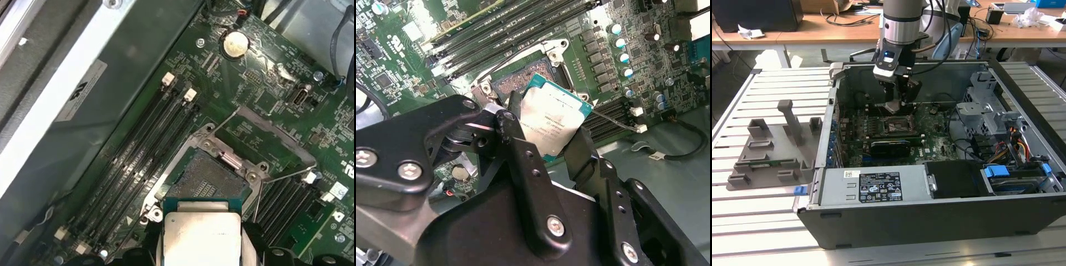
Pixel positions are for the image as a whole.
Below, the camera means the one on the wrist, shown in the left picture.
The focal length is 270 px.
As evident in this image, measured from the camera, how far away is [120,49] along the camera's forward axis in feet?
0.394

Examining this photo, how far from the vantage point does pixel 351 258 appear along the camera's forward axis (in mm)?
230

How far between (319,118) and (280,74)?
5.0 cm

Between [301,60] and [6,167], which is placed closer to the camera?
[6,167]

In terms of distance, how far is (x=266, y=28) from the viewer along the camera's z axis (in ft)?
0.709

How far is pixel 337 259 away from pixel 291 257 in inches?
0.67

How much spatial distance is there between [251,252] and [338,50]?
19.5 centimetres

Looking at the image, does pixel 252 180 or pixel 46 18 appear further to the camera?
pixel 252 180

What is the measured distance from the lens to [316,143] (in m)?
0.223

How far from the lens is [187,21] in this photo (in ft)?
0.696

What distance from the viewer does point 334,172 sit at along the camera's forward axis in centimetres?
22.5

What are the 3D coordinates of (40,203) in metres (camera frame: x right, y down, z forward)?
(-0.093, 0.048, 0.186)

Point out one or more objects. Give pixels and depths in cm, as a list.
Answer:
- open socket (208,177): 22.3 cm
- cpu (202,244): 15.1 cm

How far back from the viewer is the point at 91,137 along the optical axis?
7.22 inches

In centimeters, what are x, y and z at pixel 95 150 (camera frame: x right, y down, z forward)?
(-6.7, 1.4, 22.4)

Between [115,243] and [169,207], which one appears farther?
[115,243]

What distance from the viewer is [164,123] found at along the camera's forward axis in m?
0.220

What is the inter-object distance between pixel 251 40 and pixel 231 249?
15.9 cm
